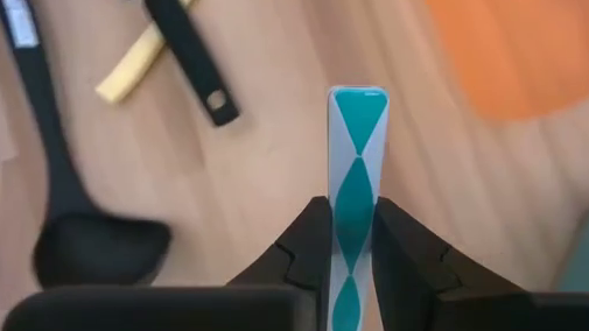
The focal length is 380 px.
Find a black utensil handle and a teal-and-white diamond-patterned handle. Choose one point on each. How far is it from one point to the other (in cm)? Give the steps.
Black utensil handle: at (165, 7), depth: about 27.8 cm
Teal-and-white diamond-patterned handle: at (359, 104), depth: about 9.0 cm
Offset across the image: about 15.6 cm
Depth offset = 27.8 - 9.0 = 18.8 cm
Distance = sqrt(offset across the image^2 + depth offset^2) = sqrt(15.6^2 + 18.8^2) = 24.4 cm
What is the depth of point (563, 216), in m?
0.287
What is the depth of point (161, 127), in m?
0.298
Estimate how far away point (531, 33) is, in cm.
30.1
